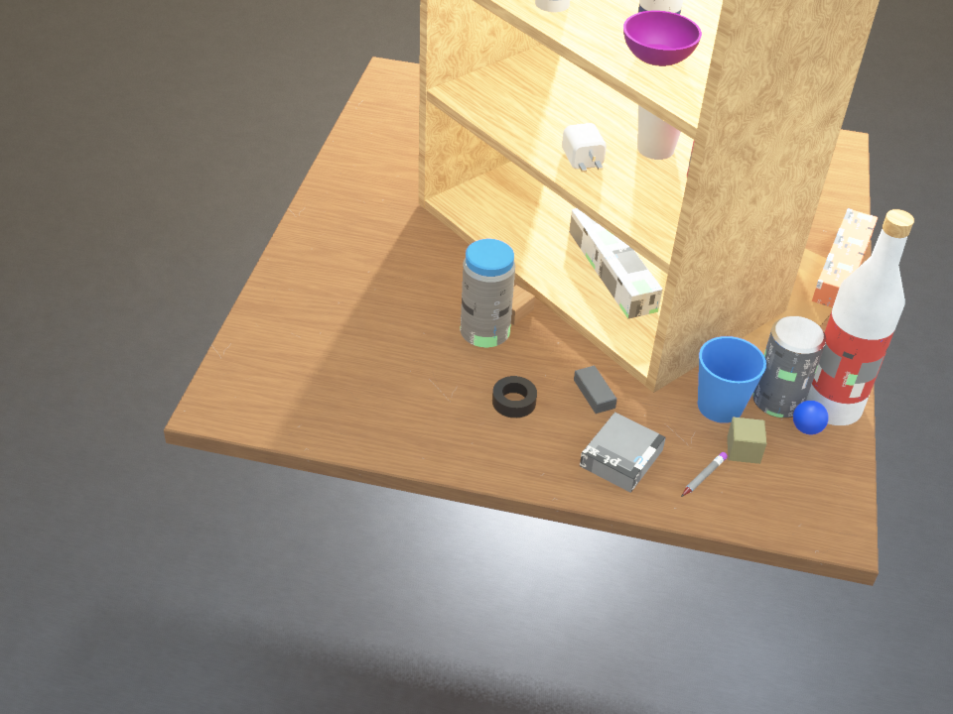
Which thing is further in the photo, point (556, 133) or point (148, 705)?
point (148, 705)

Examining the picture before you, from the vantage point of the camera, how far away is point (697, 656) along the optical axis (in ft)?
6.664

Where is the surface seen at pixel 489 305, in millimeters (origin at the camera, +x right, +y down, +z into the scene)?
(17, -65, 1533)

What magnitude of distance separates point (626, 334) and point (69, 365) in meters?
1.348

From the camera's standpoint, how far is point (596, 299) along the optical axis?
5.394 ft

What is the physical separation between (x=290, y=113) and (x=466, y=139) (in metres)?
1.499

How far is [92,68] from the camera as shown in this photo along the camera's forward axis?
3272 mm

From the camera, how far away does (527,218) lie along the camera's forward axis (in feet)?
5.799

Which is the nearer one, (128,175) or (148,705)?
(148,705)

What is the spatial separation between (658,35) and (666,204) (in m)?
0.211

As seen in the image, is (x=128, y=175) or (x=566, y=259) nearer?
(x=566, y=259)

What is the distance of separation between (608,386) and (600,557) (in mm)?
726

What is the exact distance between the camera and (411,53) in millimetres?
3401

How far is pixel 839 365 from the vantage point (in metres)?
1.454

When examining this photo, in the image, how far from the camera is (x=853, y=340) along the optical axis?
142.1 cm

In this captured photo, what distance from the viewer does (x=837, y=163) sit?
1935mm

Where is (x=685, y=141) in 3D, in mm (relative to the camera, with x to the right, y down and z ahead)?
(278, -287, 1594)

